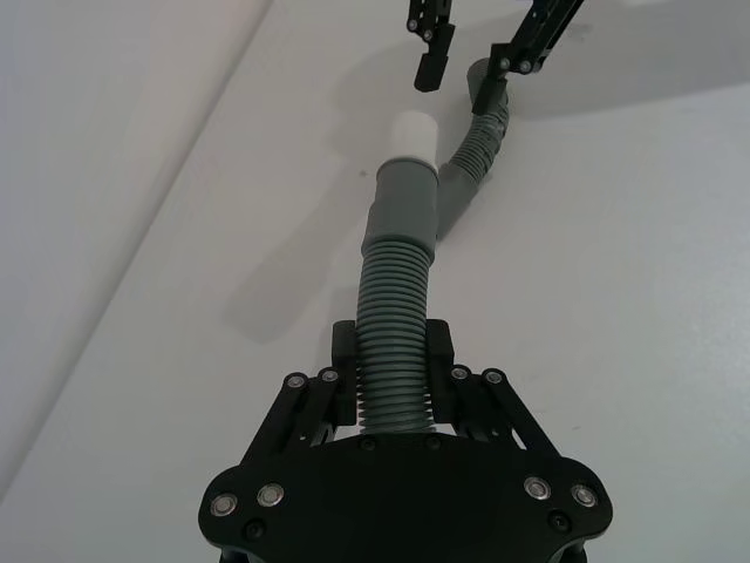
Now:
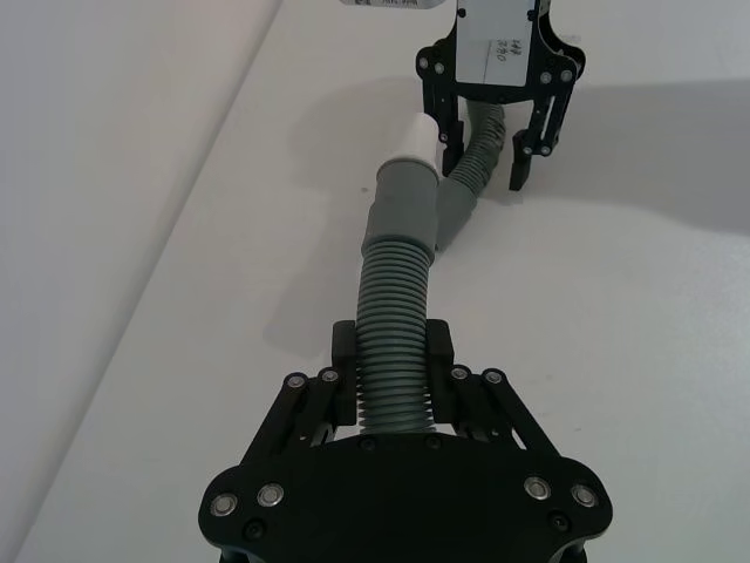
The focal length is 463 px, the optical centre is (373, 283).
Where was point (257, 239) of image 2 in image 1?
[251, 220]
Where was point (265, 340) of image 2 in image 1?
[256, 321]
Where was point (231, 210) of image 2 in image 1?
[225, 190]
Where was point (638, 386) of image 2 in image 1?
[635, 377]
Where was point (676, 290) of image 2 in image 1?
[675, 282]
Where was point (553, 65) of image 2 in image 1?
moved
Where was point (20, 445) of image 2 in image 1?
out of view
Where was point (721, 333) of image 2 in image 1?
[719, 326]
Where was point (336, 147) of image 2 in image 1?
[335, 131]
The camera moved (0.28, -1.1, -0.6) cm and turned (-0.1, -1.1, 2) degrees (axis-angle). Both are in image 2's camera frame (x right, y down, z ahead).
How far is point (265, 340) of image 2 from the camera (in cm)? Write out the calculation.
Match in image 1: (256, 321)
Lens distortion: small
Corrected for the turn = (256, 321) rotated by (0.1, 1.1, -2) degrees = (267, 324)
Disparity in y = 324 − 340 = -16 px
Pixels from centre = 324 − 283 = 41 px
Depth = (focal length × move down − pixels from centre × move ahead) / disparity = (463 × (-1.1) − 41 × (-0.6)) / (-16) = (-509.3 − (-24.6)) / (-16) = -484.7 / (-16) = 30.3 cm
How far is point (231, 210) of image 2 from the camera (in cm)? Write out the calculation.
Match in image 1: (225, 190)
Lens distortion: small
Corrected for the turn = (225, 190) rotated by (0.1, 1.1, -2) degrees = (232, 195)
Disparity in y = 195 − 210 = -15 px
Pixels from centre = 195 − 283 = -88 px
Depth = (focal length × move down − pixels from centre × move ahead) / disparity = (463 × (-1.1) − (-88) × (-0.6)) / (-15) = (-509.3 − 52.8) / (-15) = -562.1 / (-15) = 37.5 cm
